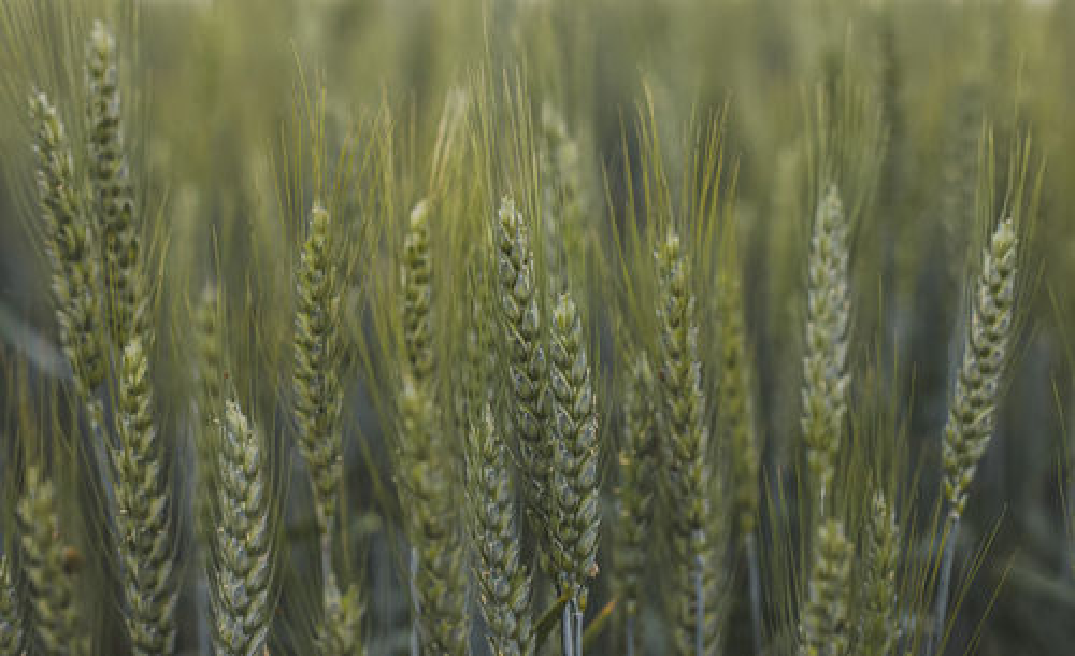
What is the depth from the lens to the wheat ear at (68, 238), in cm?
81.4
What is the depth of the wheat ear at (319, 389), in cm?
79.8
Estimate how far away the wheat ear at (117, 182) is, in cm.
83.1
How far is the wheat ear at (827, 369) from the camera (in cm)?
83.8
